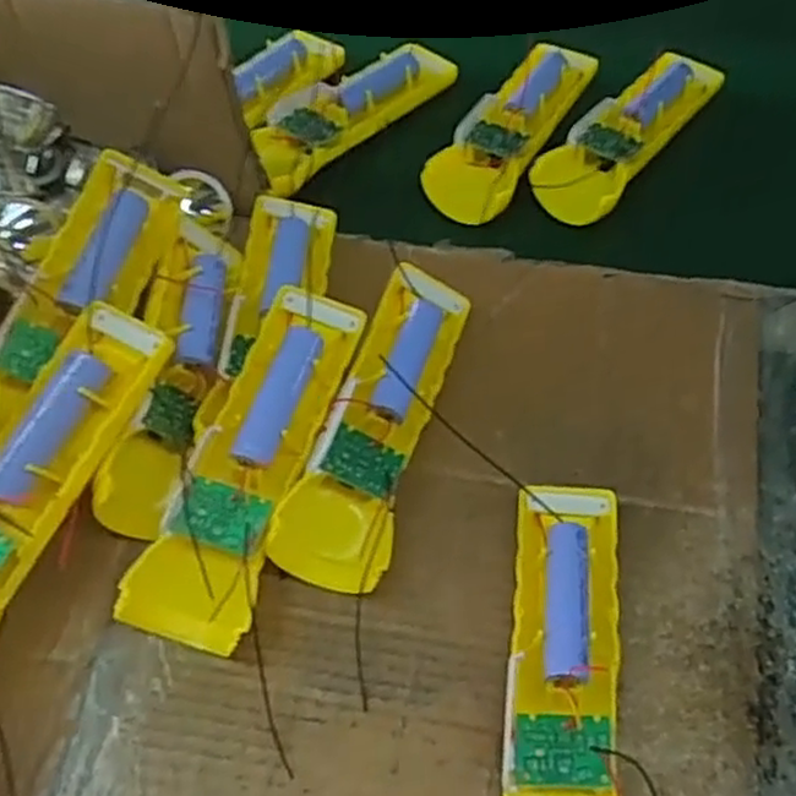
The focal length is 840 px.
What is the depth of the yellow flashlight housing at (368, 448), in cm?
38.3
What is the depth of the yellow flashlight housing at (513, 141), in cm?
49.4
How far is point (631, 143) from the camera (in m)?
0.48
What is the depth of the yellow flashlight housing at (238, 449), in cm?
35.8
